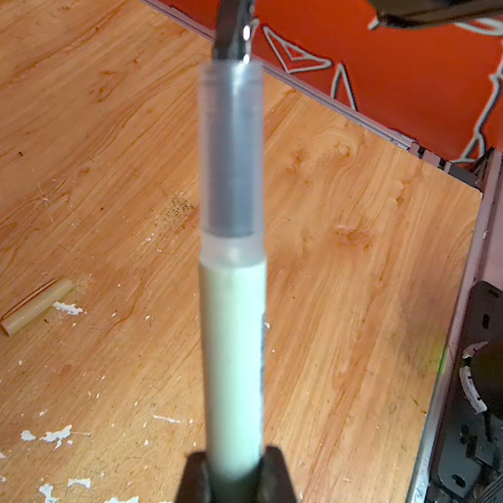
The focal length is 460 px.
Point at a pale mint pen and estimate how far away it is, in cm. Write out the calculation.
Pixel: (232, 274)
Edges: (200, 293), (265, 293)
Span in the image = 265 − 200 = 65 px
Real span ≈ 1.1 cm
Depth = focal length × real span / span in the image = 460 × 1.1 / 65 = 7.8 cm
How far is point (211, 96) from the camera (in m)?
0.07
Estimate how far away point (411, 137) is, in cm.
65.3
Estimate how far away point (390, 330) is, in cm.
42.0
